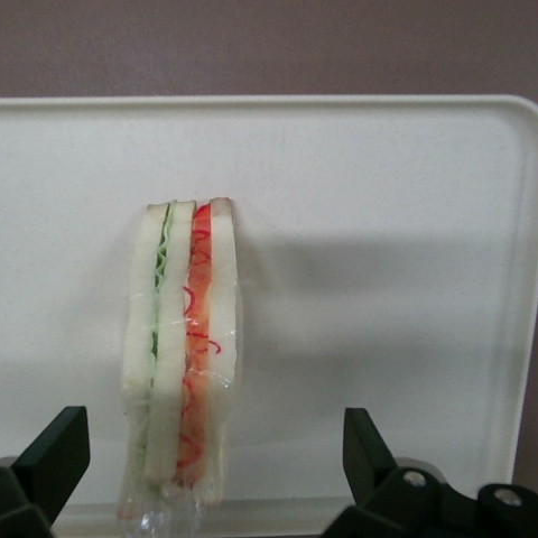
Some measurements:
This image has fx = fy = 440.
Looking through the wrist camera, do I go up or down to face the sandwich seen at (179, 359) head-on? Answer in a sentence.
To point straight at the sandwich seen at (179, 359), the robot's hand shifts in its camera picture up.

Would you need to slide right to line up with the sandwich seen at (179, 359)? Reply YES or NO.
NO.

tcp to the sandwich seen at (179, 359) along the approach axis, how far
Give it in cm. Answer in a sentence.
The fingertips would come level with the sandwich seen at (179, 359) after a forward move of 1.5 centimeters.

